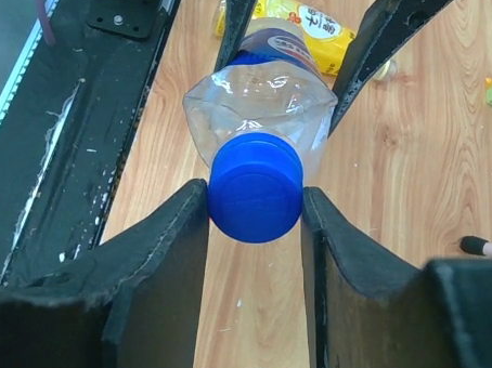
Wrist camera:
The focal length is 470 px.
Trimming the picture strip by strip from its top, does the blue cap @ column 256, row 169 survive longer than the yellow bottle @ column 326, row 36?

yes

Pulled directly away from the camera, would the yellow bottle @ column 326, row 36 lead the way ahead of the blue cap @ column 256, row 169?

yes

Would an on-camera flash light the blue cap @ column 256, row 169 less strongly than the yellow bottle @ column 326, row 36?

no

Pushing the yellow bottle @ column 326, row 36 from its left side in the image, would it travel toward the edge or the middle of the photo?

the edge

